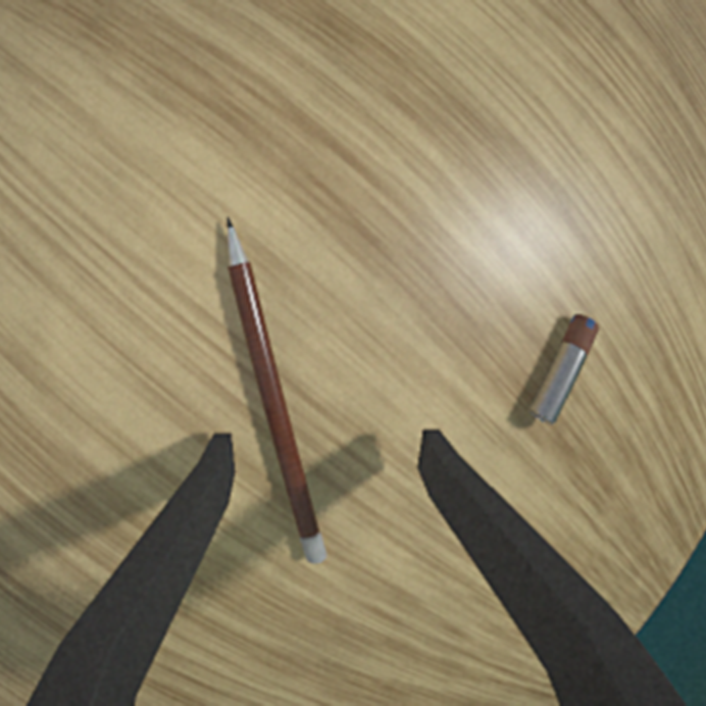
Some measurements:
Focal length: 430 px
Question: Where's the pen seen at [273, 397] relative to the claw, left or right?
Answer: Left.

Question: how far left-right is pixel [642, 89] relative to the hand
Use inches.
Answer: Right: 8.2 inches.

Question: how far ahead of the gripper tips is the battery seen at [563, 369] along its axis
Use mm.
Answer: 22 millimeters.

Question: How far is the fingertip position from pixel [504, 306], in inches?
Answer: 3.8 inches.

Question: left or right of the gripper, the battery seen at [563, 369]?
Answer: Right.

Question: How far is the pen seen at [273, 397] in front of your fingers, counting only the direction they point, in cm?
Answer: 0.7 centimeters.

